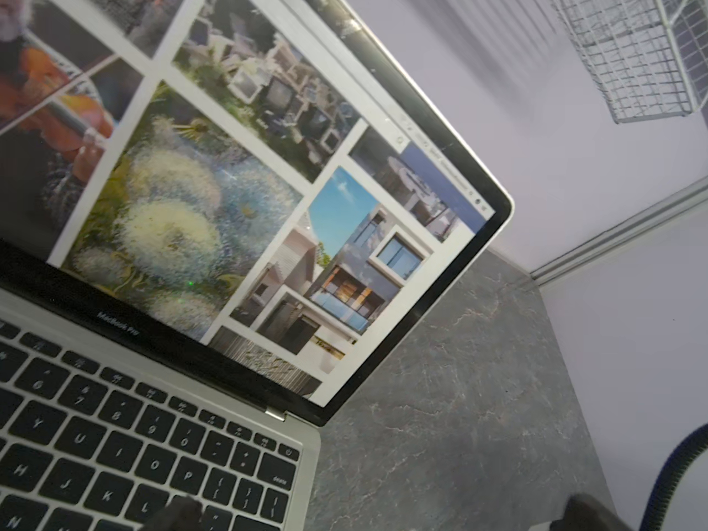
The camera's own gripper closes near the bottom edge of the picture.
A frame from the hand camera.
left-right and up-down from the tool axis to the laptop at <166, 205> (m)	left by 0.110 / up by 0.044
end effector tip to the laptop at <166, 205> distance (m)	0.181
